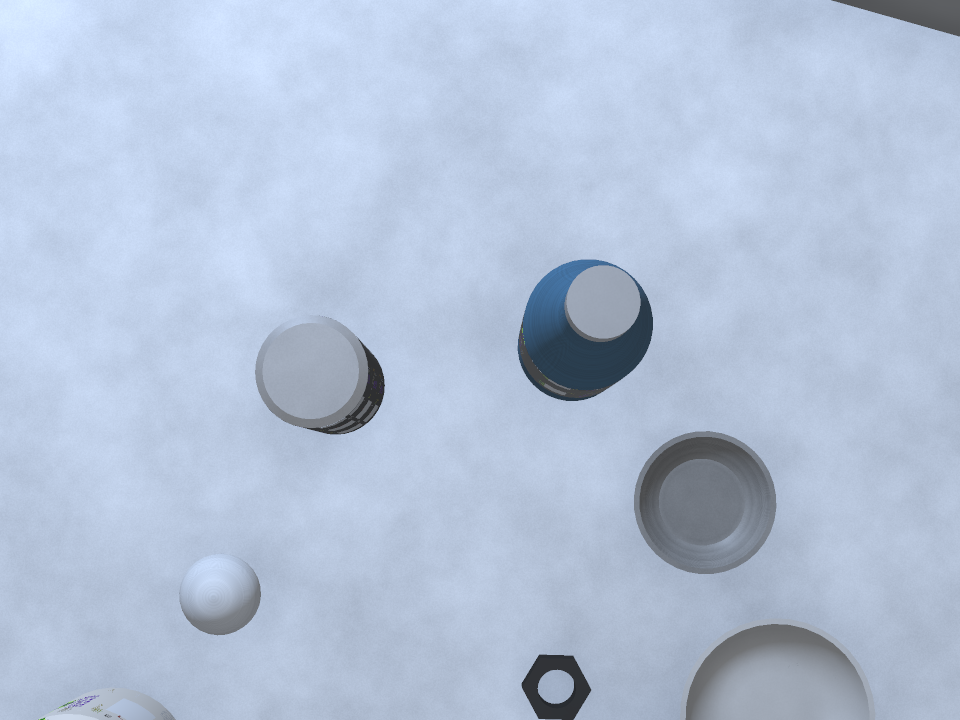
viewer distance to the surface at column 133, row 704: 33 in
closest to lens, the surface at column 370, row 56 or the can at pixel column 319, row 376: the can at pixel column 319, row 376
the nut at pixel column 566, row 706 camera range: 33 in
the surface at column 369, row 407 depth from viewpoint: 32 in
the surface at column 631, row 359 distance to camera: 29 in
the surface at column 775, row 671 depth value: 34 in
